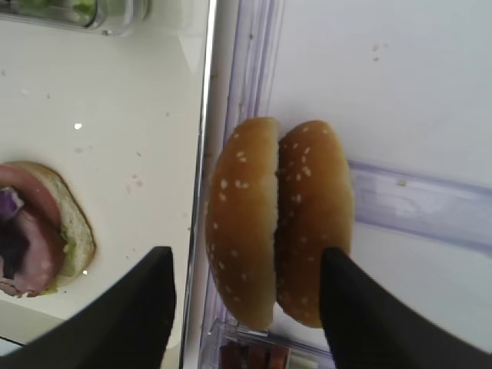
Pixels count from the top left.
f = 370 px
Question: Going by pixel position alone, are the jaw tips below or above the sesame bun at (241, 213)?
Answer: In the frame, the jaw tips are below the sesame bun at (241, 213).

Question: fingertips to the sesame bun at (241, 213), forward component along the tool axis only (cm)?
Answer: Ignoring sideways offset, the sesame bun at (241, 213) is ahead of the fingertips along the gripper's pointing direction by 1.1cm.

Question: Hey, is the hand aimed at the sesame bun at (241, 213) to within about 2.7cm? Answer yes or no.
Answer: yes

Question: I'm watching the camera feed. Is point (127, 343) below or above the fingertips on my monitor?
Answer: In the photo, point (127, 343) is below the fingertips.

